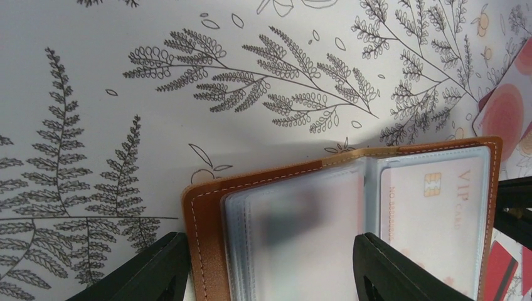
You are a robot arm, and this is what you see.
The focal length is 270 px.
Does the end effector have to travel left to line up with the card holder seen at (220, 210)? True or false?
True.

Which way, and how far, should the hand shift sideways to be centered on the white VIP card seen at (433, 195) (mm)?
77 to the right

Tell me how much farther the gripper must advance to line up with the white VIP card seen at (433, 195). (Unit: mm) Leave out the unit.
37

depth of the card holder seen at (220, 210)
(Unit: mm) Leave out the unit.
96

